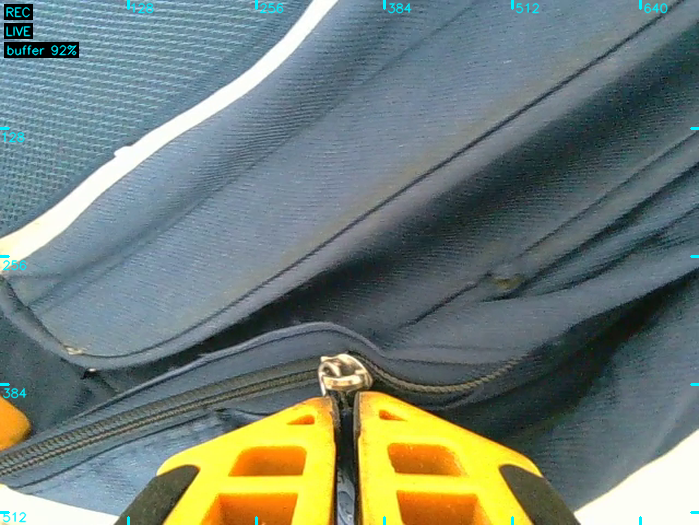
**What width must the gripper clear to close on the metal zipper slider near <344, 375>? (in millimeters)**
11

